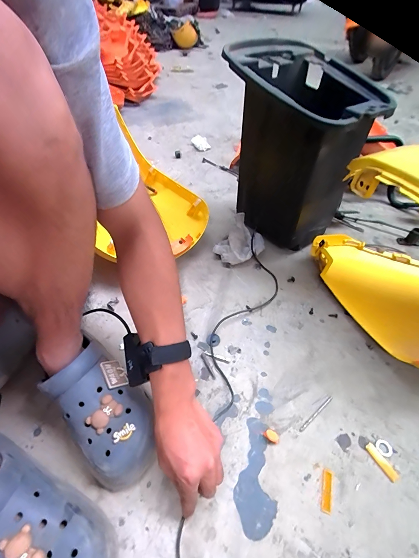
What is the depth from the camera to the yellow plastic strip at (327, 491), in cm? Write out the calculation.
Edges: (327, 468), (325, 513)
True size across the view ~ 6.0 cm
Apparent size = sqrt((327 - 325)**2 + (513 - 468)**2) = 45 px
Focal length ~ 270 px
Distance = focal length * true size / apparent size = 270 * 6.0 / 45 = 36.0 cm
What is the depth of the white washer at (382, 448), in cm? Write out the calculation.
Edges: (377, 439), (391, 456)
True size across the view ~ 3.2 cm
Apparent size = sqrt((391 - 377)**2 + (456 - 439)**2) = 22 px
Distance = focal length * true size / apparent size = 270 * 3.2 / 22 = 39.3 cm
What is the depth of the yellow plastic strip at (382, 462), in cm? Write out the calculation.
Edges: (367, 444), (397, 480)
True size across the view ~ 6.7 cm
Apparent size = sqrt((397 - 367)**2 + (480 - 444)**2) = 47 px
Distance = focal length * true size / apparent size = 270 * 6.7 / 47 = 38.5 cm
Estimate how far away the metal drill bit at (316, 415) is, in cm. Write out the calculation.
Edges: (331, 397), (299, 431)
True size across the view ~ 7.4 cm
Apparent size = sqrt((331 - 299)**2 + (431 - 397)**2) = 47 px
Distance = focal length * true size / apparent size = 270 * 7.4 / 47 = 42.5 cm
